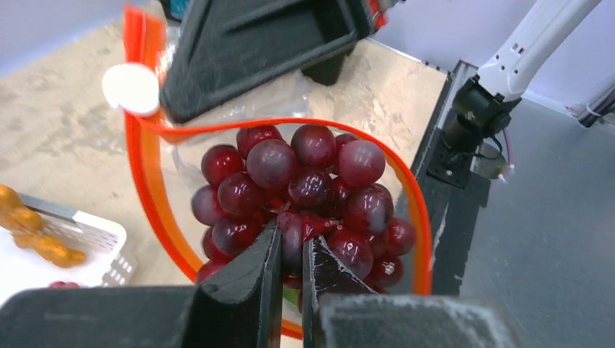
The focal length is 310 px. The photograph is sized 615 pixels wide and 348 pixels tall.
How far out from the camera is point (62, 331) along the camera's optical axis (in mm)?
30

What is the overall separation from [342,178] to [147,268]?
366mm

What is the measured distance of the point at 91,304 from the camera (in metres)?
0.03

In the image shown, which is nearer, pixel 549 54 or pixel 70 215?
pixel 70 215

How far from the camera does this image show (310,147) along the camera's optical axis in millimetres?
133

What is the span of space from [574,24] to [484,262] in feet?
1.10

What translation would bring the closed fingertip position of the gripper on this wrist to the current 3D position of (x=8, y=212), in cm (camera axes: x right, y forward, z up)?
(-29.9, 16.4, -1.3)

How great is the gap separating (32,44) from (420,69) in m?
0.80

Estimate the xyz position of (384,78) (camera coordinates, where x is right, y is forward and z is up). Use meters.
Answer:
(0.164, 0.700, 0.217)

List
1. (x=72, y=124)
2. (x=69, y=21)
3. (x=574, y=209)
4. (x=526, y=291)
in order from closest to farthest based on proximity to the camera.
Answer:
1. (x=526, y=291)
2. (x=72, y=124)
3. (x=574, y=209)
4. (x=69, y=21)

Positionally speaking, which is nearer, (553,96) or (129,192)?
(129,192)

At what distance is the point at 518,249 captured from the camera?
1.604 ft

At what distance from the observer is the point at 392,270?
0.14 meters

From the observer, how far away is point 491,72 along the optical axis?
18.07 inches

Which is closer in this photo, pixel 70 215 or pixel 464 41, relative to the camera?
pixel 70 215

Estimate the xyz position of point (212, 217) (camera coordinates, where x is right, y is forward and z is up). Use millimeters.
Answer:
(-46, 144, -19)

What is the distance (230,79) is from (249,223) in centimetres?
6.1

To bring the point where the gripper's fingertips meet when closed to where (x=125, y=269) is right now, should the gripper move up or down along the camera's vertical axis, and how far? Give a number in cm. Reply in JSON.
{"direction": "down", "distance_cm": 8.5}

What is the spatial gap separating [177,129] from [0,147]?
1.794 feet

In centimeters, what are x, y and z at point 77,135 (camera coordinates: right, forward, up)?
(-37.5, 49.6, 6.3)

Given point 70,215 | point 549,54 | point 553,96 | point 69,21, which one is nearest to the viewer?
point 70,215

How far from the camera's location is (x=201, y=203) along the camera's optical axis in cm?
14.4

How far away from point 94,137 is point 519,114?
2.734 ft

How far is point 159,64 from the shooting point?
0.10m

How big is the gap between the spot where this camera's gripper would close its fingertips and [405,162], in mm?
458

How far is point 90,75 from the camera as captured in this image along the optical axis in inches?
22.58

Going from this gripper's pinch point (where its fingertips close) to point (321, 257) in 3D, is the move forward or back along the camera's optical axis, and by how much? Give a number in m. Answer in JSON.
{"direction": "back", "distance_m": 0.050}
